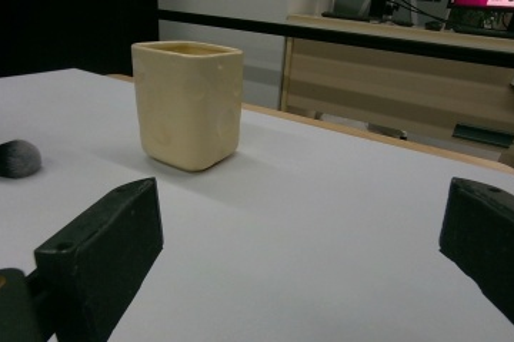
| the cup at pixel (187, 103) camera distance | 26 centimetres. |
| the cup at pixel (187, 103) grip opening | 10 centimetres. |
